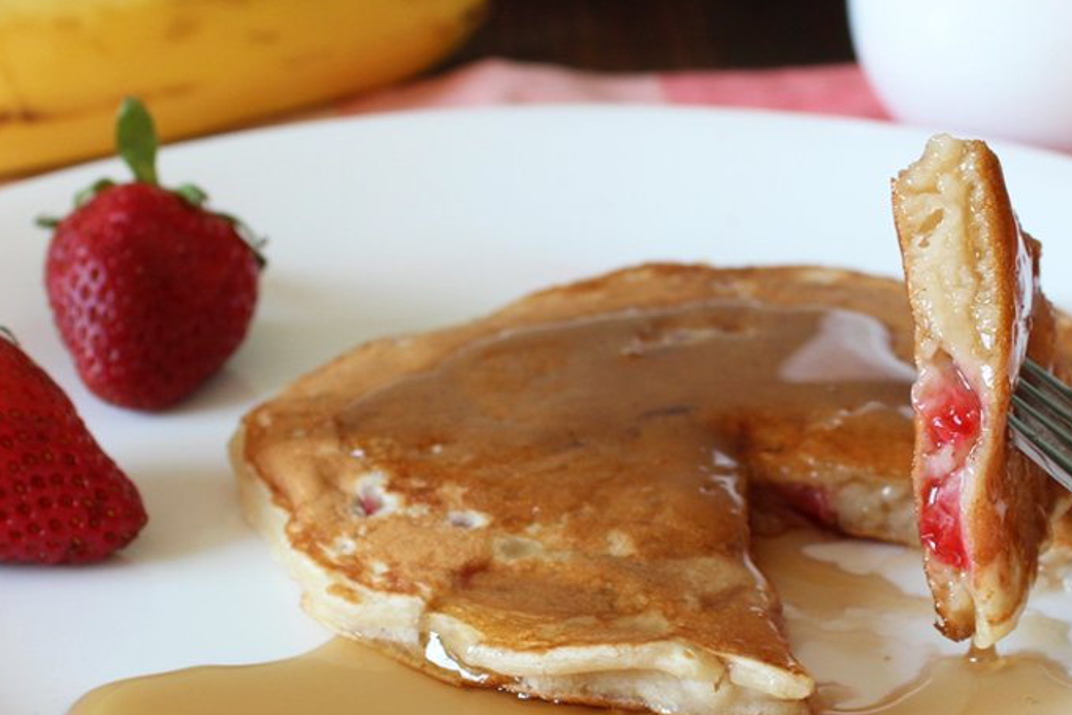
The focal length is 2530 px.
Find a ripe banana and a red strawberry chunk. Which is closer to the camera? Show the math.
Ripe banana: at (8, 65), depth ≈ 46.6 cm
Red strawberry chunk: at (945, 461), depth ≈ 29.8 cm
Compare the depths: 29.8 < 46.6
Answer: red strawberry chunk
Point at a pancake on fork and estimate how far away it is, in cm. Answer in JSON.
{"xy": [972, 384], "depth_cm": 29.6}
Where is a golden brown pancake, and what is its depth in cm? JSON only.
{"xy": [601, 484], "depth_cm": 33.1}
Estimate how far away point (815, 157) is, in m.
0.417
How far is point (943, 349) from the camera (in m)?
0.296
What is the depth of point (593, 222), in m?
0.415
